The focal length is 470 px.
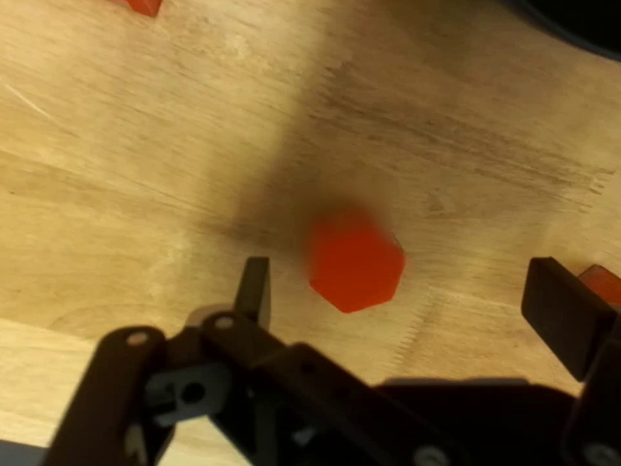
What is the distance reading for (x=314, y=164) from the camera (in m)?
0.198

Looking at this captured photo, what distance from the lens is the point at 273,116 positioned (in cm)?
19.0

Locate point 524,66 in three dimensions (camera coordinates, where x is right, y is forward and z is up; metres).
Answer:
(0.086, 0.189, 0.067)

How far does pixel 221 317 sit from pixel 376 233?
97 mm

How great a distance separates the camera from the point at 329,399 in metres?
0.082

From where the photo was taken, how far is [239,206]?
202 millimetres

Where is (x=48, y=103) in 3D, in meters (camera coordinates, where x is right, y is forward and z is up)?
(-0.099, 0.182, 0.049)

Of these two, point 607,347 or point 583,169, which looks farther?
point 583,169

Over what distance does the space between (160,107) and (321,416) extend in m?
0.146

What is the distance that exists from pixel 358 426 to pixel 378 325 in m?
0.160

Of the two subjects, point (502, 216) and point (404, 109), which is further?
point (502, 216)

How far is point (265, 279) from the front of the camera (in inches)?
5.53

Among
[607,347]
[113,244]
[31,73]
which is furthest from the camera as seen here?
[113,244]

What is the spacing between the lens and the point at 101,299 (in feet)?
0.701

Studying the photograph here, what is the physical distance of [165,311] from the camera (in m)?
0.218

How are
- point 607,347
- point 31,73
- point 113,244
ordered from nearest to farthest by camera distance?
1. point 607,347
2. point 31,73
3. point 113,244

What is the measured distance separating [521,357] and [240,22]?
208 millimetres

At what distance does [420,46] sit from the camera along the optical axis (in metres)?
0.183

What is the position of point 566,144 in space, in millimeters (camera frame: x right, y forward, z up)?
(110, 202, 38)

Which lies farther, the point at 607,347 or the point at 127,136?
the point at 127,136

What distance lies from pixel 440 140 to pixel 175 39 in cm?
11.1

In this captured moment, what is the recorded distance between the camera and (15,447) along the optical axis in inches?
9.46

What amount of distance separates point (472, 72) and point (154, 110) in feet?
0.413
